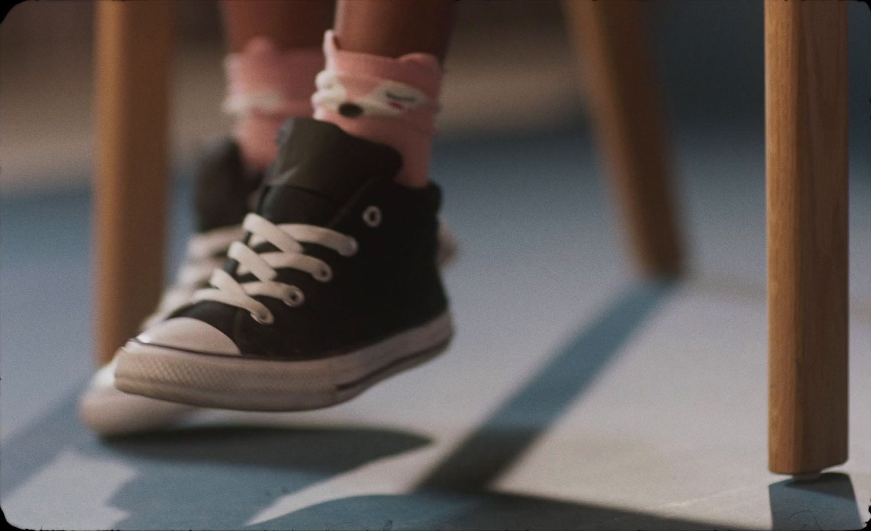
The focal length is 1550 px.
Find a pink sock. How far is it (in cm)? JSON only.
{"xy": [383, 101], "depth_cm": 80.7}
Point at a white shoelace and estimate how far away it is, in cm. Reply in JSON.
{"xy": [271, 262], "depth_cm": 79.6}
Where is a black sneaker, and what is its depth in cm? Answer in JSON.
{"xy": [308, 288], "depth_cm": 79.7}
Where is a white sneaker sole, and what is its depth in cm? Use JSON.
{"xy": [274, 374], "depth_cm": 77.3}
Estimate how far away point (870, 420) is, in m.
0.888
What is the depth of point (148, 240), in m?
1.035
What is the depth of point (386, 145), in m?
0.813
